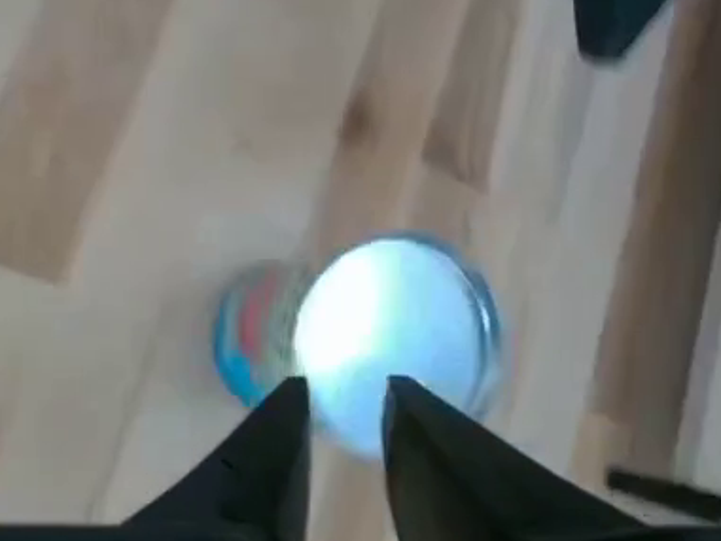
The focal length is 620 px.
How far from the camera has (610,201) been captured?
0.338 m

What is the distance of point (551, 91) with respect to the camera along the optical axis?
0.326m

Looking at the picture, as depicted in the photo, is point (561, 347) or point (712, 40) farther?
point (712, 40)

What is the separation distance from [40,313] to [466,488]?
189mm

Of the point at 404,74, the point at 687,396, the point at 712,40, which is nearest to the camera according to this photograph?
the point at 404,74

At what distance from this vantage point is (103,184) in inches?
8.69

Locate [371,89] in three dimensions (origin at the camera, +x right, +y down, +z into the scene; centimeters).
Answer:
(0.4, -8.0, 27.8)

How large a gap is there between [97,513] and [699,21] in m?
0.407

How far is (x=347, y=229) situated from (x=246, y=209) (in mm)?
45

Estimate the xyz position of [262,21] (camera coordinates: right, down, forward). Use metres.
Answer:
(-0.042, -0.104, 0.257)

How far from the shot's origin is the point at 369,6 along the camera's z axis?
0.281m

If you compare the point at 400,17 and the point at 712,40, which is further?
the point at 712,40

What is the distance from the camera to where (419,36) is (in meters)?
0.292

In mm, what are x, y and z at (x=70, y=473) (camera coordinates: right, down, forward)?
(-104, 73, 205)

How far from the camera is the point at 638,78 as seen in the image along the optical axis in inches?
13.99

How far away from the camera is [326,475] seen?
0.250 m

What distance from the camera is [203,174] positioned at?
9.40 inches

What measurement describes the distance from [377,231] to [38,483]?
0.168 metres

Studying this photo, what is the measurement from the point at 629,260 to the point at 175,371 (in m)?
0.243

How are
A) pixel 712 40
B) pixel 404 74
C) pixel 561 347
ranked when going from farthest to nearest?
pixel 712 40 > pixel 561 347 > pixel 404 74

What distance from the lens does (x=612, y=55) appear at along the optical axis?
181 mm

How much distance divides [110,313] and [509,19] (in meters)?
0.238

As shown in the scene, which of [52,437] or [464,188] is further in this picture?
[464,188]
